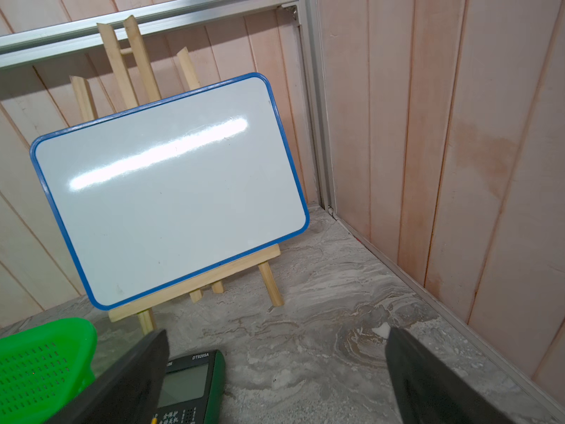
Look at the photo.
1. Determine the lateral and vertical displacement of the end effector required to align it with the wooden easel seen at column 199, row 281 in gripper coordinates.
Left: 106mm / down: 130mm.
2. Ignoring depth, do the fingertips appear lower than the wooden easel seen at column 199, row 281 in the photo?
Yes.
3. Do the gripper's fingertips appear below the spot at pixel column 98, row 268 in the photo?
Yes.
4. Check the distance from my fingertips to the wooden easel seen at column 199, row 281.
242mm.
